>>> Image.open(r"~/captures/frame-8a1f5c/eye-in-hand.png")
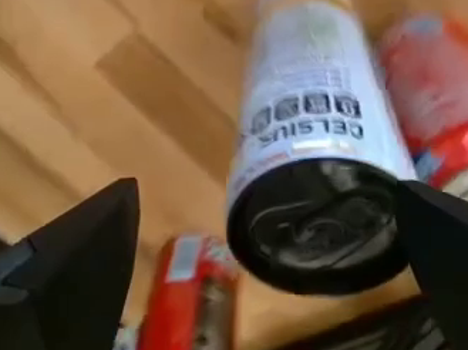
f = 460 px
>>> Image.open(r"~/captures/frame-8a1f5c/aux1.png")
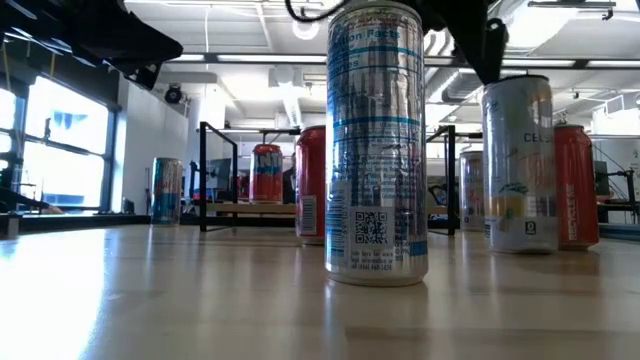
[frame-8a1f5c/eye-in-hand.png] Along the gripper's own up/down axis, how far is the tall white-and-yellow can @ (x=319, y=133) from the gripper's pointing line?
up: 9 mm

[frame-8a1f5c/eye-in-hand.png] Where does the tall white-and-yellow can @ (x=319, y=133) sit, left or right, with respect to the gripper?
right

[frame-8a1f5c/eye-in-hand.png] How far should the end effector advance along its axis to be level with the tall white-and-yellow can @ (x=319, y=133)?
~20 mm

